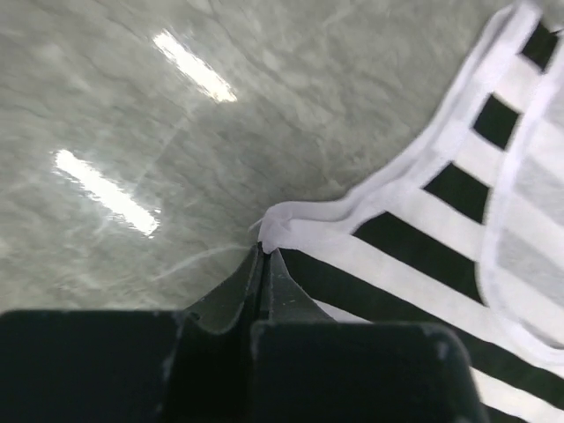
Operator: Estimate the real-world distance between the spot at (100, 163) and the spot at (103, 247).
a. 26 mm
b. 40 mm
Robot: b
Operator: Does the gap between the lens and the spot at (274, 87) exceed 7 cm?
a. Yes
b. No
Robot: a
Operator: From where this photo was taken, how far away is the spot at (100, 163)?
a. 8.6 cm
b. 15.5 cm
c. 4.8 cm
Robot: b
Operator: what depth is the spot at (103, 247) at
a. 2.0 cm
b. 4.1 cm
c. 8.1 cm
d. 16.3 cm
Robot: d
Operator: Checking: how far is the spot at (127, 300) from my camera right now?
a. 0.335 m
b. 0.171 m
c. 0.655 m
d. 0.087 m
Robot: b
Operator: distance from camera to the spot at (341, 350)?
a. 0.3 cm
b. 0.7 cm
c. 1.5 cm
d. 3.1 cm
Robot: d
